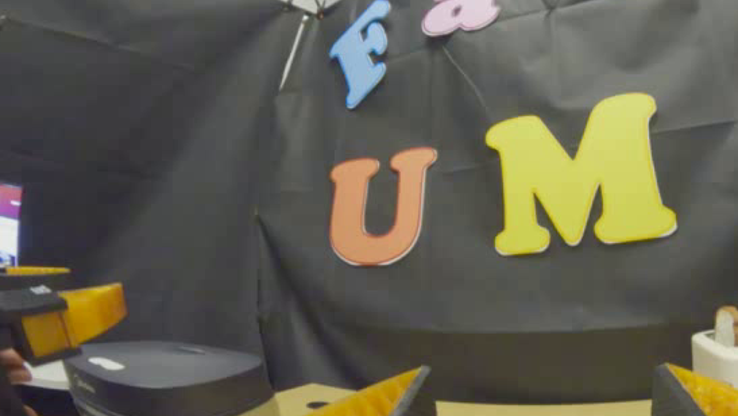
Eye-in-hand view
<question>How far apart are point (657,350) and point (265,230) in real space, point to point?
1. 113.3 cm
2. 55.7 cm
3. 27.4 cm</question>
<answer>1. 113.3 cm</answer>
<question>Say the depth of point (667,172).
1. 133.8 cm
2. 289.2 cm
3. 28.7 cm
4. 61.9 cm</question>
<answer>4. 61.9 cm</answer>
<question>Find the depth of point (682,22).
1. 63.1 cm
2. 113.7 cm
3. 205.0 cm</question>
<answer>1. 63.1 cm</answer>
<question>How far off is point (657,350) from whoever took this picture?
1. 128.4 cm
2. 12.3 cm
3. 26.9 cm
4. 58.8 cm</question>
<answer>4. 58.8 cm</answer>
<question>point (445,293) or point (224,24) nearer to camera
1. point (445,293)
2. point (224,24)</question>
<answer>1. point (445,293)</answer>
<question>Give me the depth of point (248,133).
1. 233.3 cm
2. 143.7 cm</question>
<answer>2. 143.7 cm</answer>
